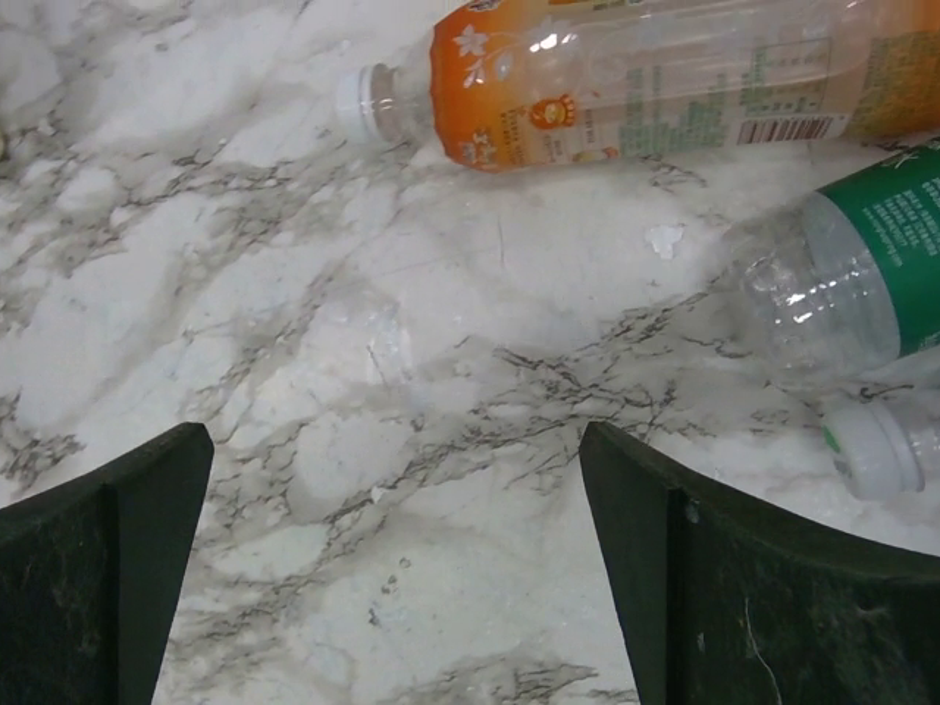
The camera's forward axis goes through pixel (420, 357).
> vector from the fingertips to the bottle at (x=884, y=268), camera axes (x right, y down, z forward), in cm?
(14.4, -4.5, 3.7)
